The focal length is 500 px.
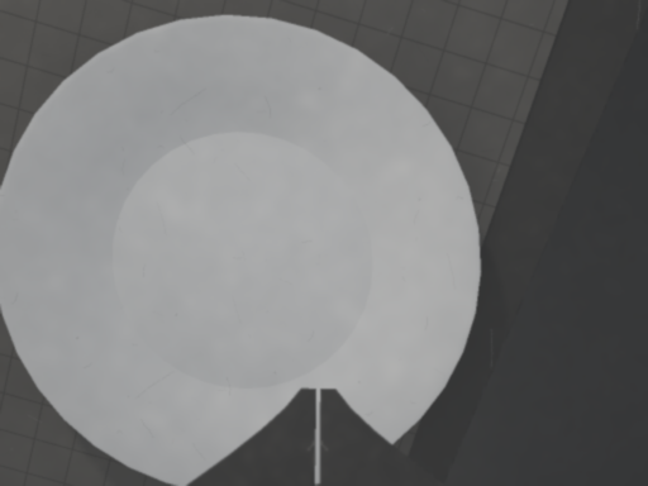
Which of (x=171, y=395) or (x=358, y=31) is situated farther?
(x=171, y=395)

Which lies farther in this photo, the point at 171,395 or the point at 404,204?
the point at 171,395

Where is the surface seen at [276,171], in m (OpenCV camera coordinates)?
(-0.025, -0.038, 0.263)

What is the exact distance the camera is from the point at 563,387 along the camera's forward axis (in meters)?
1.005

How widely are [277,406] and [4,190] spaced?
180mm

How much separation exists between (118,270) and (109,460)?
4.55 inches

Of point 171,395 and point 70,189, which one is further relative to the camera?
point 171,395

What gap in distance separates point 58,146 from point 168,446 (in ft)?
0.550

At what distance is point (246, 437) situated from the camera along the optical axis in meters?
0.278

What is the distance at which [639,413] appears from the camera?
3.316 feet

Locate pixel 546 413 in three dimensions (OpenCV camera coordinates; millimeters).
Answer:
(449, 344, 1014)

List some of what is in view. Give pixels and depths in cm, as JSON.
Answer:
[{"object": "plate", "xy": [233, 242], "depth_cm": 27.0}]

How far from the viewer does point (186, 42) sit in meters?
0.239

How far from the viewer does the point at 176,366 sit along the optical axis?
0.281 metres

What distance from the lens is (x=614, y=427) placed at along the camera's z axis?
1.016m

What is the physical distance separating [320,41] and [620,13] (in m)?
0.154

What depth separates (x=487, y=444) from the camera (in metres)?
1.027

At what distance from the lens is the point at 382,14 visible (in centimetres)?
25.4
